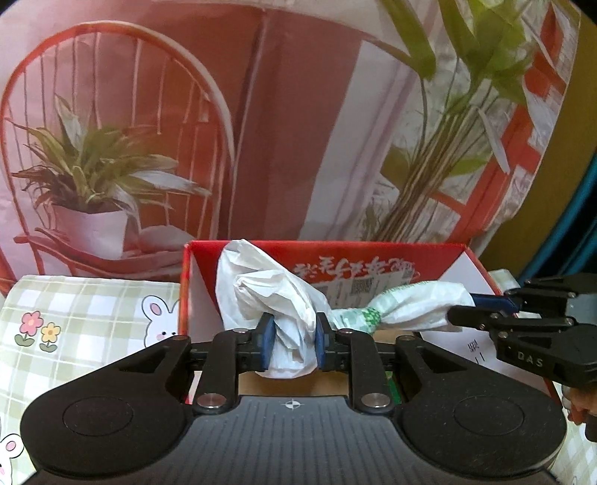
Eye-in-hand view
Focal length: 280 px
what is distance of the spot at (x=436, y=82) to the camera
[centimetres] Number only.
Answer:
26.5
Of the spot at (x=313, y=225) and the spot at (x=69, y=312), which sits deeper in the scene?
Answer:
spot at (x=313, y=225)
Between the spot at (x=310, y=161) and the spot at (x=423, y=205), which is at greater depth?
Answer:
spot at (x=423, y=205)
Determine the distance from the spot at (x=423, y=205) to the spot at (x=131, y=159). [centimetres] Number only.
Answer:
42.5
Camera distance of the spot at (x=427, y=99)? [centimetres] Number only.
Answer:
28.2
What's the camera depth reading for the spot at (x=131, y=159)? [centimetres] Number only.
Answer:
27.5
